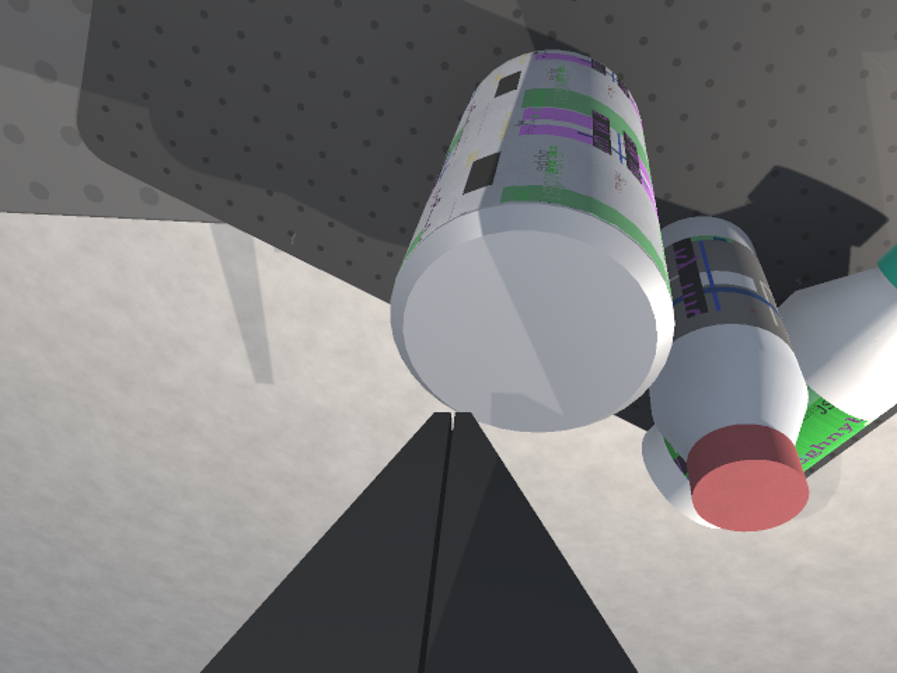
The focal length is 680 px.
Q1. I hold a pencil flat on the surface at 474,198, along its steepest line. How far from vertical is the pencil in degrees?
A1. 0

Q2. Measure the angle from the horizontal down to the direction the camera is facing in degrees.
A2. 51

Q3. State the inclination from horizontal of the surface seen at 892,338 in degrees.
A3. 31

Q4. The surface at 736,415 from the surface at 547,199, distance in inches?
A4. 3.6

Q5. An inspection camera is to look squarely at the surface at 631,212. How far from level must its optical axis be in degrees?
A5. 0

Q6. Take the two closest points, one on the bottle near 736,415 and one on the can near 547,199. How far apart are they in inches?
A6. 0.9

